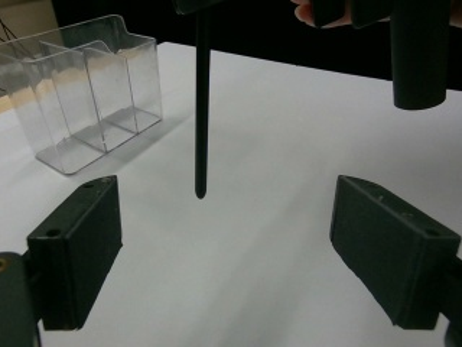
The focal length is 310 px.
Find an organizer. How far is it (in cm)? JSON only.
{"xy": [77, 70], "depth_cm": 23.7}
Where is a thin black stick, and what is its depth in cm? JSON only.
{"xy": [202, 16], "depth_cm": 11.9}
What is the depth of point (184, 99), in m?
0.393
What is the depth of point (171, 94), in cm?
40.4
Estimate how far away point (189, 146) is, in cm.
31.0
